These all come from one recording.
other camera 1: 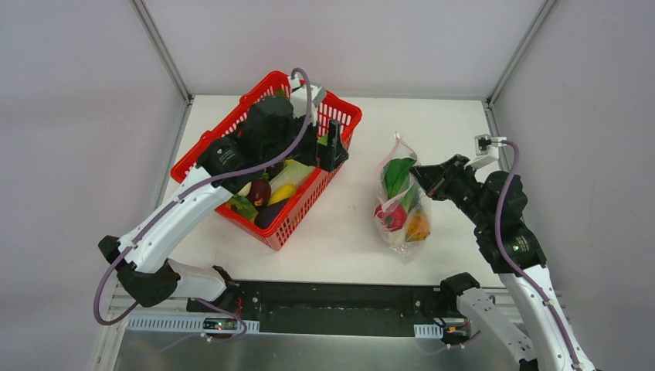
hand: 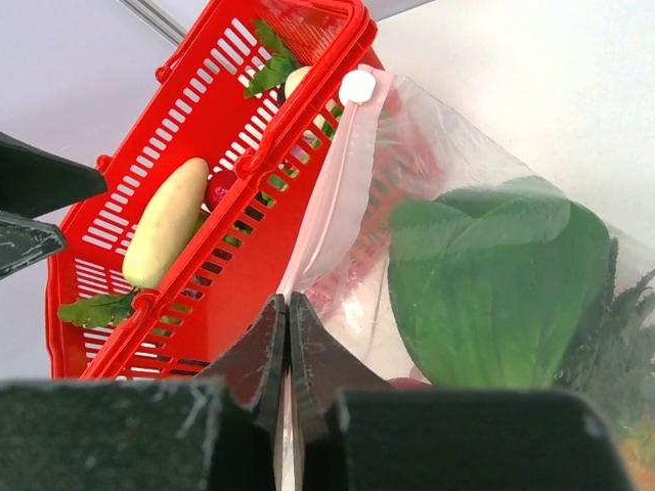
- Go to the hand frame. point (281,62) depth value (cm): 57.7
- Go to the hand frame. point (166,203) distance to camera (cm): 54.9
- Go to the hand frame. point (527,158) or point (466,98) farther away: point (466,98)
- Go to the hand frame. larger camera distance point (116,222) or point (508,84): point (116,222)
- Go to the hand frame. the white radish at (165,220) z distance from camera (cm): 54.2
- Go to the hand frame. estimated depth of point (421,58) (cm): 61.7
